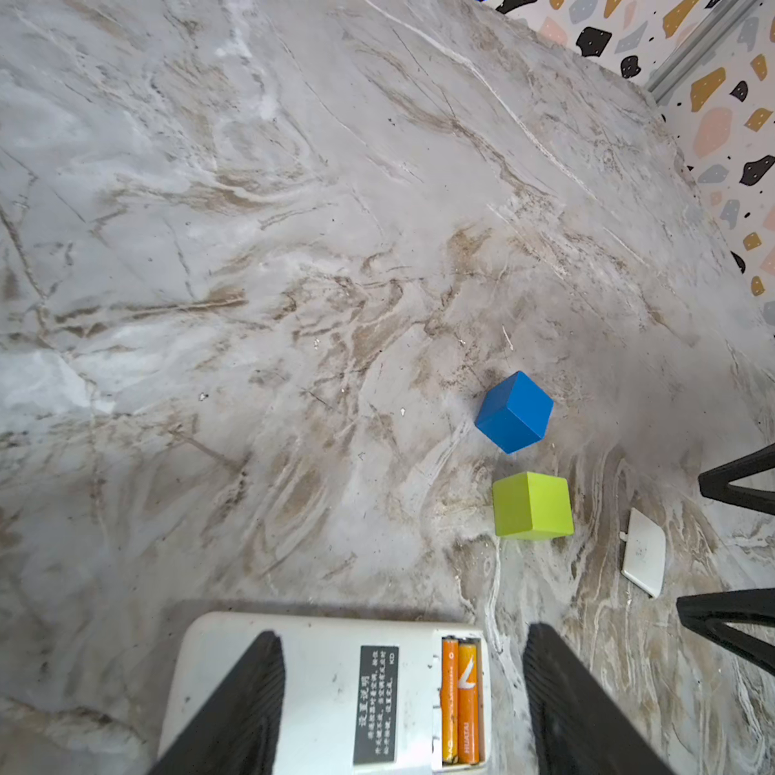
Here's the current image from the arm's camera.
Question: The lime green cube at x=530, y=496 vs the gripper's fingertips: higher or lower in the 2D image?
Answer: higher

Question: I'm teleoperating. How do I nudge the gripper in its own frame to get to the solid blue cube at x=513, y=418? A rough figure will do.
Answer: 7 cm right, 3 cm down, 16 cm forward

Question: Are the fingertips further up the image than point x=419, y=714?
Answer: yes

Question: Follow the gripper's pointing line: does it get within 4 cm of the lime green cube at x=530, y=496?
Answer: no

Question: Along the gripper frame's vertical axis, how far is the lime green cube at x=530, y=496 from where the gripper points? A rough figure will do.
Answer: 6 cm down

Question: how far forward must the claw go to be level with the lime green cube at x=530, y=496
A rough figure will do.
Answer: about 12 cm

